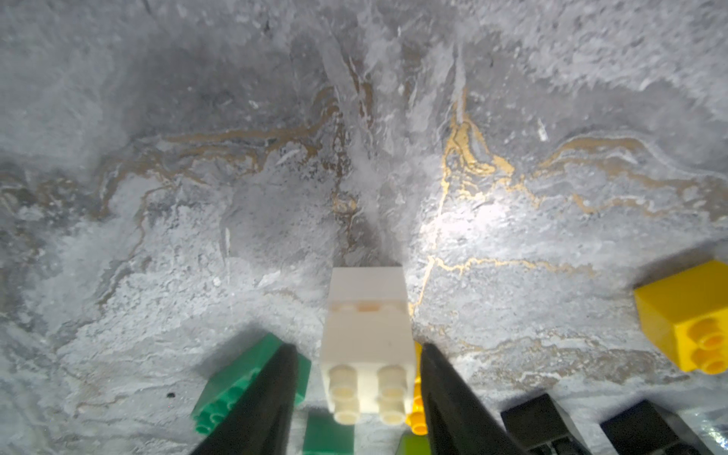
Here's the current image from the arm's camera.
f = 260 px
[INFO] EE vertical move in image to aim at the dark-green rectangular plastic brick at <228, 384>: down
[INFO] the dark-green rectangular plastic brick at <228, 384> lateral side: left
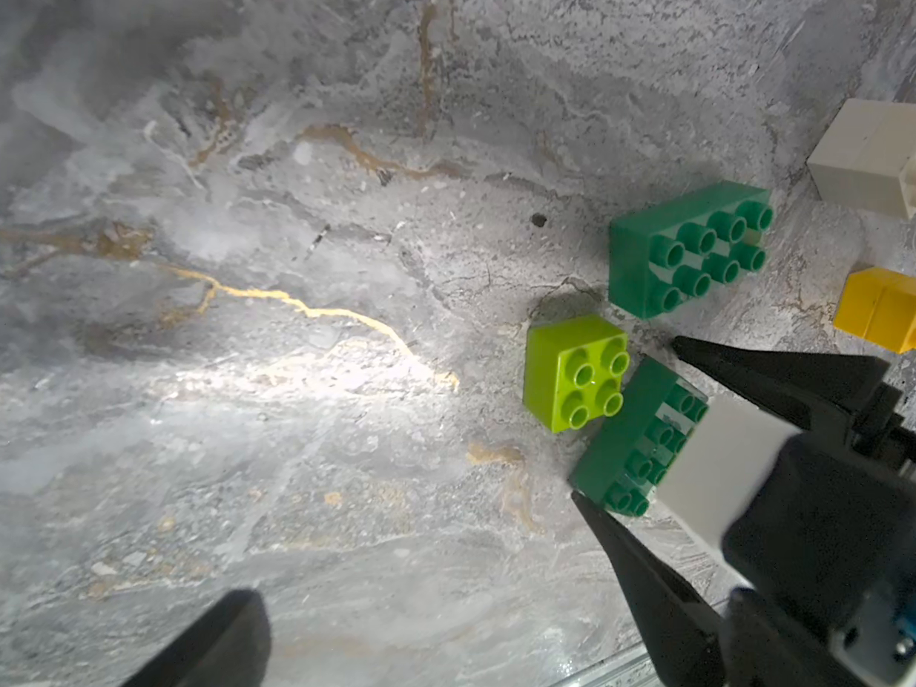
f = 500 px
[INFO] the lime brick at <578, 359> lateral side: right
